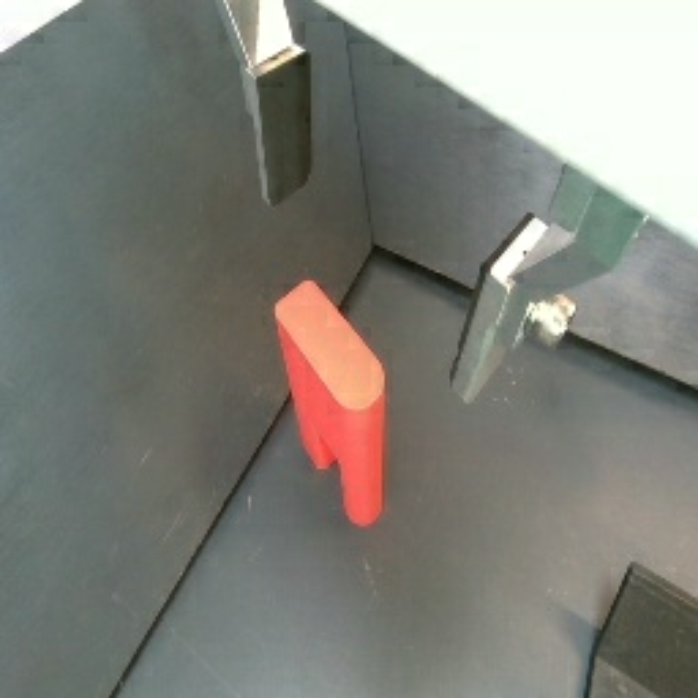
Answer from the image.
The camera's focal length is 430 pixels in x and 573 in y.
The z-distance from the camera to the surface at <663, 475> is 0.258 meters.
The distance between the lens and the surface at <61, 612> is 0.208 meters.
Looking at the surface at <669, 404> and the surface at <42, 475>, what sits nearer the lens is the surface at <42, 475>.
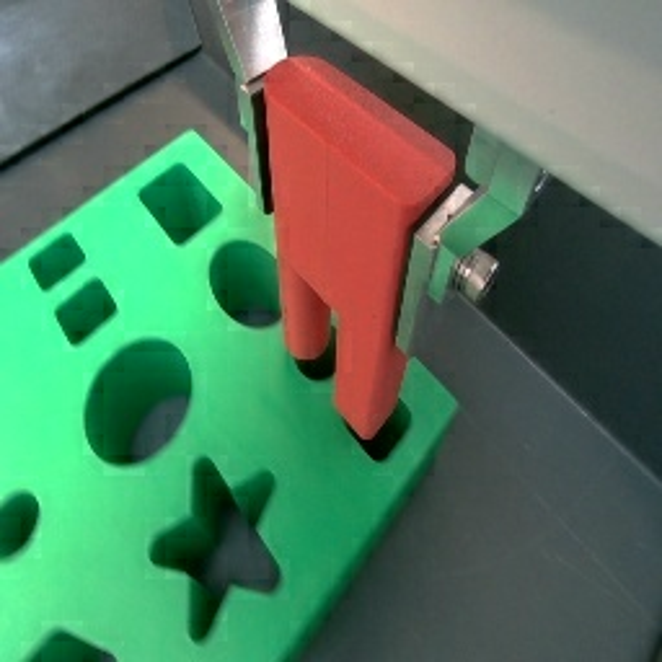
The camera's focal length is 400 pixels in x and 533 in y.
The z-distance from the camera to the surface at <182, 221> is 0.300 meters.
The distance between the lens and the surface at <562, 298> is 0.232 meters.
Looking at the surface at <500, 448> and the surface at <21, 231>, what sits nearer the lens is the surface at <500, 448>.
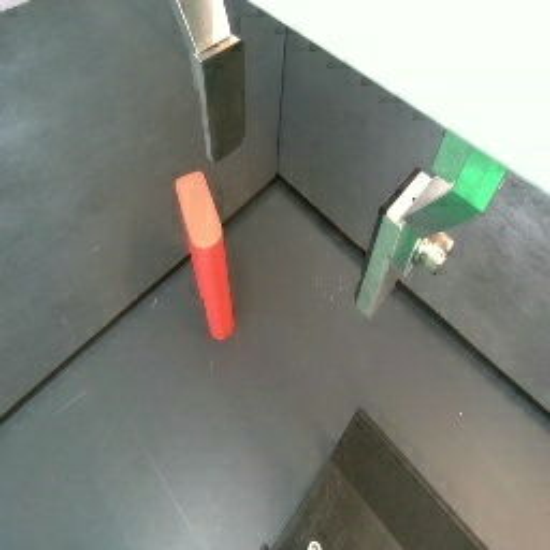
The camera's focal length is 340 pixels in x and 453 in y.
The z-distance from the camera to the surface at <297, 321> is 0.327 meters.
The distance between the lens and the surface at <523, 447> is 0.271 meters.
